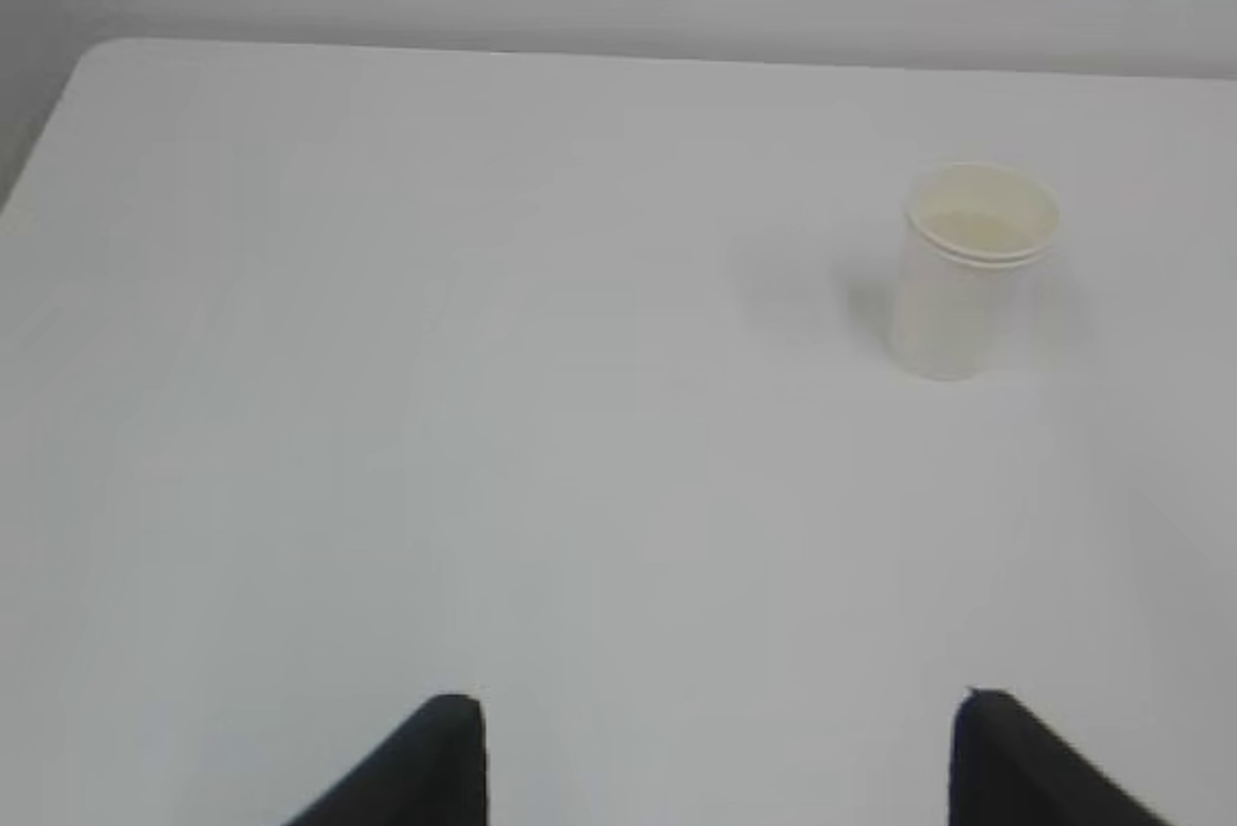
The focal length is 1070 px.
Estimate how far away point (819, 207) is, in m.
0.623
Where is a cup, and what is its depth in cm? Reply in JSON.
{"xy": [979, 220], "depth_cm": 52.4}
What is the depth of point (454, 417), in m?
0.496
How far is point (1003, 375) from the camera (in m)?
0.545
